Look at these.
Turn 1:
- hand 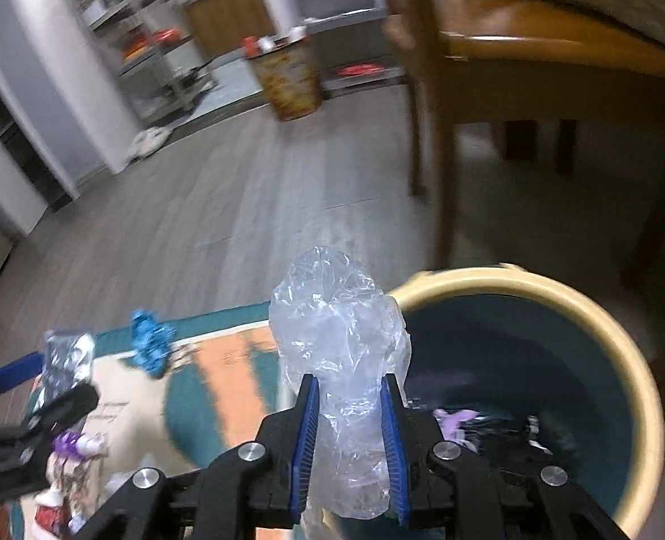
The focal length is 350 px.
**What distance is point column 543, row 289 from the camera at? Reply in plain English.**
Somewhere near 230 millimetres.

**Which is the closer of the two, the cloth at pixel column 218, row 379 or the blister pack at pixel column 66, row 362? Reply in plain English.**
Closer: the blister pack

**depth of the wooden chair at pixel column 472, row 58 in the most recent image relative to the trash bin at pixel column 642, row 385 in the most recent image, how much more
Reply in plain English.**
80 millimetres more distance.

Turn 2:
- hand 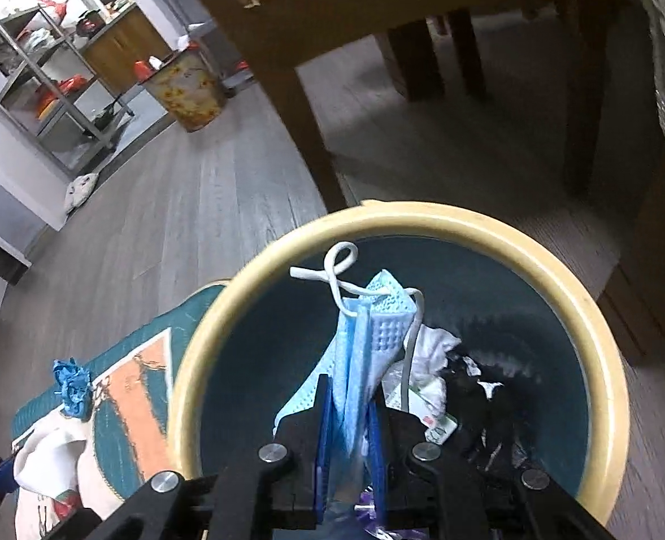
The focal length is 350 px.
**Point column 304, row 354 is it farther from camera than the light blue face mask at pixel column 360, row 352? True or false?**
True.

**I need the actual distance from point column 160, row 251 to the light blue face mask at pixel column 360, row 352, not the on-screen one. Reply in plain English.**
My estimate is 841 millimetres.

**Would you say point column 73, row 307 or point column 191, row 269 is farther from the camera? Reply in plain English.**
Point column 73, row 307, by depth.

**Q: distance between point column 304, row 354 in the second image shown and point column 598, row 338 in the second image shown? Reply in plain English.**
Estimated: 214 millimetres.

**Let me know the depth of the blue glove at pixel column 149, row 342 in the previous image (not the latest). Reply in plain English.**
I'd estimate 318 millimetres.

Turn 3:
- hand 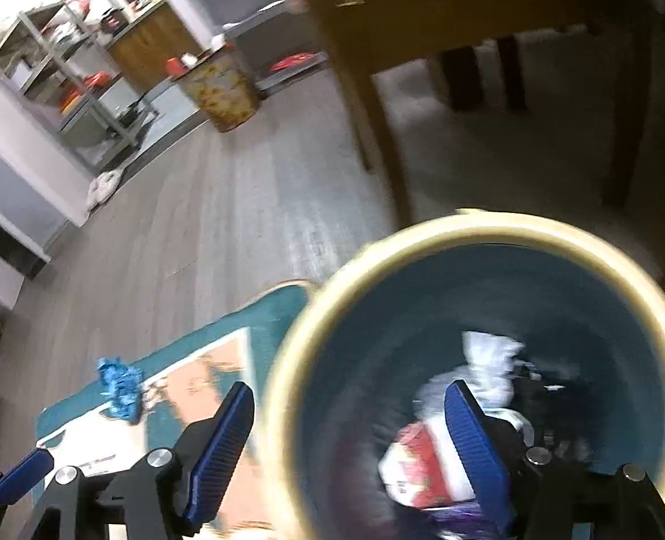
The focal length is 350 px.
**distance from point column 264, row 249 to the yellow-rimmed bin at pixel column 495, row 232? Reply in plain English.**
The distance is about 555 millimetres.

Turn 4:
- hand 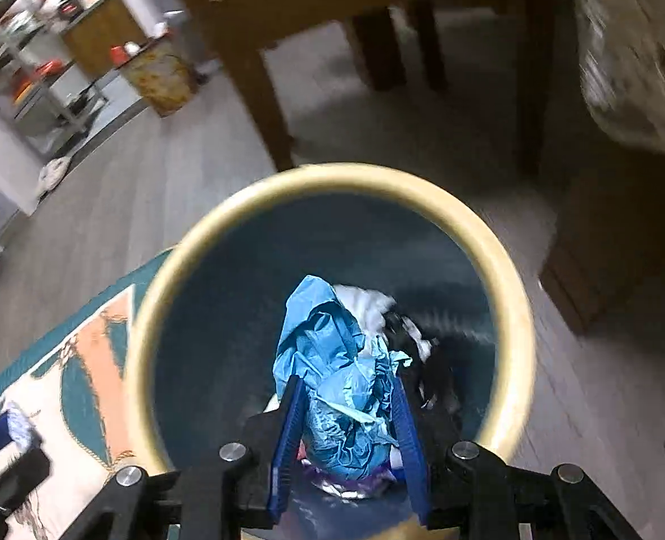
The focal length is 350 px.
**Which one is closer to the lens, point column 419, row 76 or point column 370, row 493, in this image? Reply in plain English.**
Point column 370, row 493 is closer.

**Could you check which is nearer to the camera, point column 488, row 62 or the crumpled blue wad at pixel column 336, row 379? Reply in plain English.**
The crumpled blue wad at pixel column 336, row 379 sits closer.

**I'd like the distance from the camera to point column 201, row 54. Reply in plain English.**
The camera is 1107 millimetres from point column 201, row 54.

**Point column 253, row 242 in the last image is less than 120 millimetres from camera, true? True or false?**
False.

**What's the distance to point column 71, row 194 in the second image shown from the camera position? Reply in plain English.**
Depth: 1466 millimetres.

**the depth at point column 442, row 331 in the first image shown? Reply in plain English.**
That's 286 millimetres.

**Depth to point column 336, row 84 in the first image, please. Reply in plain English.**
That's 1226 millimetres.

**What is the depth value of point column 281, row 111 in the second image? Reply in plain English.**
That's 287 millimetres.

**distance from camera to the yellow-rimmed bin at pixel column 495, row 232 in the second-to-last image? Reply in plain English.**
Maybe 206 millimetres.

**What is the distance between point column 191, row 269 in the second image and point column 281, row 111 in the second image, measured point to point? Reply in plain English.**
That's roughly 513 millimetres.

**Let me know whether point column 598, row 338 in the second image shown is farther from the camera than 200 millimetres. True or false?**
False.

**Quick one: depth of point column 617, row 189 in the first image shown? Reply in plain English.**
That's 594 millimetres.

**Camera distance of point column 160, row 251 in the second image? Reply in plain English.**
Estimated at 806 millimetres.

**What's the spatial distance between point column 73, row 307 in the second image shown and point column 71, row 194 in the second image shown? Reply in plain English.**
Approximately 952 millimetres.

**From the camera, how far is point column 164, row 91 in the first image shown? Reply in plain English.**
Approximately 2036 millimetres.

